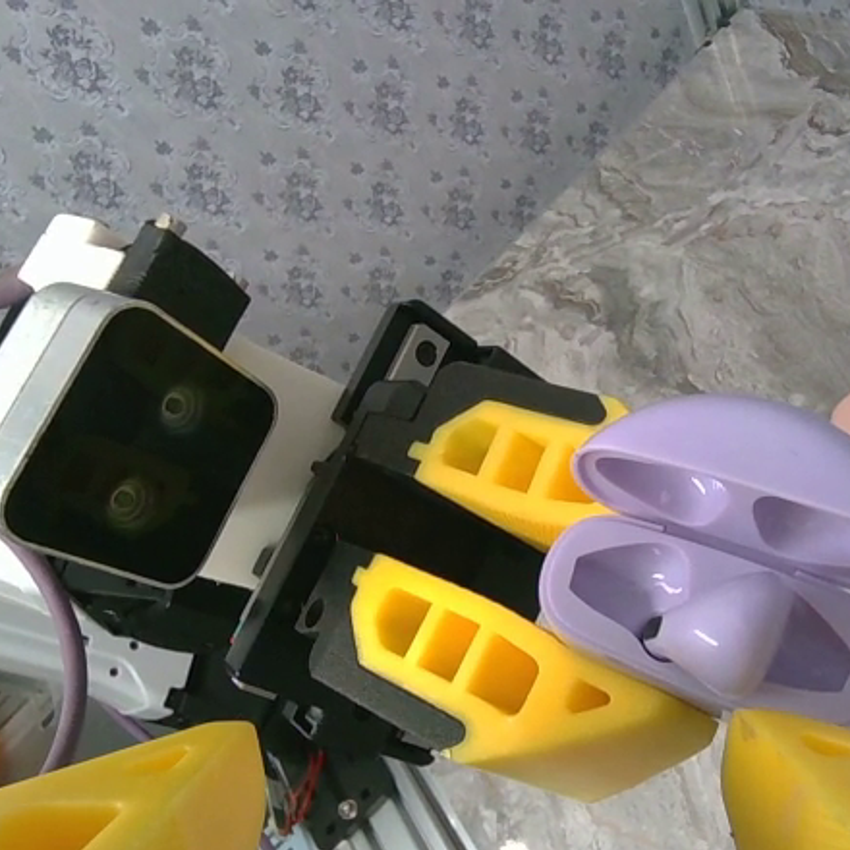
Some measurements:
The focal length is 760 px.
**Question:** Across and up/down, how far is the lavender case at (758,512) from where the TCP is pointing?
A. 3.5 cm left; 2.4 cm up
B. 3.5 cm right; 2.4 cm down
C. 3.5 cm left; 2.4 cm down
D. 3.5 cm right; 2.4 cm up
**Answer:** D

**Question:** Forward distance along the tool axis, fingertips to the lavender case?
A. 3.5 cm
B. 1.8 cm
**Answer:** B

